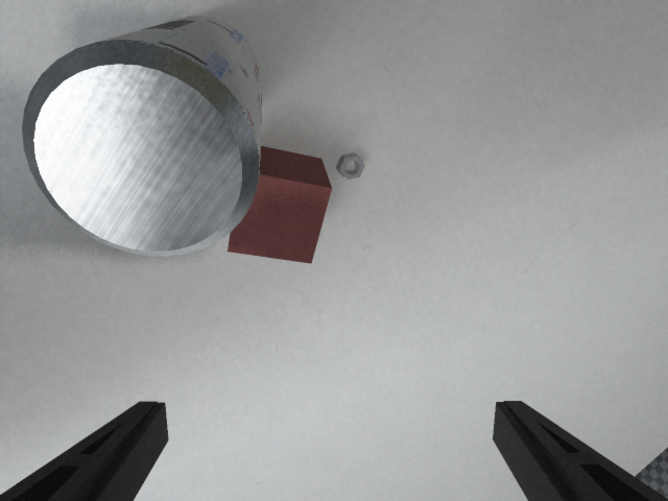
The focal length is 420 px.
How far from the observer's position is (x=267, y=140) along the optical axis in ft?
0.76

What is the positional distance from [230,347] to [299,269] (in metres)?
0.08

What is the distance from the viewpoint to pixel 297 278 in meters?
0.28

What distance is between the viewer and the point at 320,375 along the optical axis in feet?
1.09

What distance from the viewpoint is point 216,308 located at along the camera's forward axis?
28.6cm

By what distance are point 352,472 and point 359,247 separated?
10.06 inches

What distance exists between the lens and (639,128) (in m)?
0.26

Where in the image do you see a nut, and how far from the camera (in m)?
(355, 171), 0.245 m

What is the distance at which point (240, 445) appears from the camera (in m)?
0.36

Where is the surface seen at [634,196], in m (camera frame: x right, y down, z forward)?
(0.205, -0.037, 0.286)

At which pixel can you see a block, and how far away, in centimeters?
[284,208], 20.6 centimeters

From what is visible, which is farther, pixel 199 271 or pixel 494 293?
pixel 494 293

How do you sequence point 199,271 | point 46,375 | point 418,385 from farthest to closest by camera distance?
point 418,385
point 46,375
point 199,271

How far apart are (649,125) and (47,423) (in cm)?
46.7

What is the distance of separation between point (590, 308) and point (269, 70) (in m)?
0.30

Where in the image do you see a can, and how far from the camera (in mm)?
(150, 136), 94 mm

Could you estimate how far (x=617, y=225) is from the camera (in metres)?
0.30

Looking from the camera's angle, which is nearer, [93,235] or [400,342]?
[93,235]

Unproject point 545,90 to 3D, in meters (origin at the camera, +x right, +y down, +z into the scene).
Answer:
(0.120, -0.091, 0.239)

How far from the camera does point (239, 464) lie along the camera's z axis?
14.91 inches
